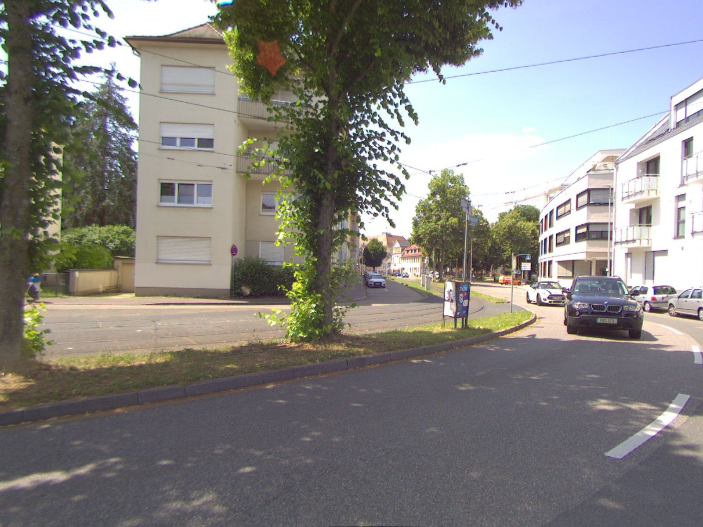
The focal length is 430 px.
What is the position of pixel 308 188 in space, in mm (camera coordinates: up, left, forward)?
(1432, 855, 8704)

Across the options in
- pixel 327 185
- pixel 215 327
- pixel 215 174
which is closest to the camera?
pixel 327 185

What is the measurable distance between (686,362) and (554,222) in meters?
45.7

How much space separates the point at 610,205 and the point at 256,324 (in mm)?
31391

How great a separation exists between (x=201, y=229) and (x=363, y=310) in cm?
1139

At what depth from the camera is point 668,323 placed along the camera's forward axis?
14.3 meters

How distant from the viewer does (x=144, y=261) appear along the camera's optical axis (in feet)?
79.8

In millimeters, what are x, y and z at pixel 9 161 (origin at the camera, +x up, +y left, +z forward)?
(1194, 4179, 5537)

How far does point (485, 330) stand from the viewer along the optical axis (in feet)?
34.8

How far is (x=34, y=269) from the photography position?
5.89 m

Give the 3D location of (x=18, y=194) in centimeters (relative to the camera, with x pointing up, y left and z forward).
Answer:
(82, 413, 561)

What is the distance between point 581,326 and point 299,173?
9.95m

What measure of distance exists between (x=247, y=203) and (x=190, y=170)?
12.8 feet

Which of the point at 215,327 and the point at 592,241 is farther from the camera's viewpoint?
the point at 592,241

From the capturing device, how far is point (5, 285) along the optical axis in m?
5.60

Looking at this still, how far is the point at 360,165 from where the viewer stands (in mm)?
8734

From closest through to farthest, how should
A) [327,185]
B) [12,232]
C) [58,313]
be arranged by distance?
[12,232]
[327,185]
[58,313]

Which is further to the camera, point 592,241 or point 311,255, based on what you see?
point 592,241

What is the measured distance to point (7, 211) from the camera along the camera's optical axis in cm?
556

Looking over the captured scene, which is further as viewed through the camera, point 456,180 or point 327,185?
point 456,180

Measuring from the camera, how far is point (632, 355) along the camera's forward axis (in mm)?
7851

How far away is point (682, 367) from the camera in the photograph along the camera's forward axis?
6877mm

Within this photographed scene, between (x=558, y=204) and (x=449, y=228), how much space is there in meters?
20.3
